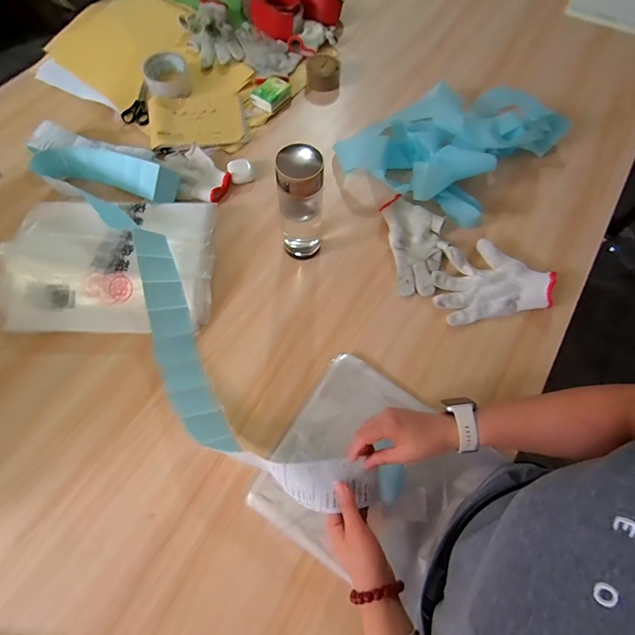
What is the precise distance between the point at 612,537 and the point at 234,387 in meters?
0.437

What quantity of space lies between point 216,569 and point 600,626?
39.9 cm

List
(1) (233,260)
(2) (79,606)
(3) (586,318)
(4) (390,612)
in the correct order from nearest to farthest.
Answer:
(4) (390,612), (2) (79,606), (1) (233,260), (3) (586,318)

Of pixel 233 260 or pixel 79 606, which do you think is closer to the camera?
pixel 79 606

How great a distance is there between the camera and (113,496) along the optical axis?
474mm

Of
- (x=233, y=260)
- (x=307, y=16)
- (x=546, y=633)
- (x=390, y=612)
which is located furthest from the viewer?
(x=307, y=16)

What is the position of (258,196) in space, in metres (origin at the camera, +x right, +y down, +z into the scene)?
(-0.107, -0.220, 0.651)

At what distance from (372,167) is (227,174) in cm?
26.5

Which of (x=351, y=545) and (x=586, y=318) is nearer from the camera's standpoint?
(x=351, y=545)

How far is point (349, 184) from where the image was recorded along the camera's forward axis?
0.678m

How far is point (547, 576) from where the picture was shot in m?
0.216

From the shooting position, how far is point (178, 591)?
17.00 inches

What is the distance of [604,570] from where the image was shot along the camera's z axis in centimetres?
19.9

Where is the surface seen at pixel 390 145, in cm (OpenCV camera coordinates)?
(13.0, -30.8, 64.3)

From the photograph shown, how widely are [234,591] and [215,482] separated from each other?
0.407 feet

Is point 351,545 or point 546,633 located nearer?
point 546,633

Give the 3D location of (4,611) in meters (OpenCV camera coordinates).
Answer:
(-0.370, 0.347, 0.423)

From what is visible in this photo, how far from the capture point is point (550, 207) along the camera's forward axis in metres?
0.674

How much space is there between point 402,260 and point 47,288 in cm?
56.8

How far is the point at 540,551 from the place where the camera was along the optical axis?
0.227 meters

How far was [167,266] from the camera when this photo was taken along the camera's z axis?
0.558 metres

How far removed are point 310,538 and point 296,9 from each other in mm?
1029

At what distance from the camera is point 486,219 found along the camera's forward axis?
66.1 centimetres
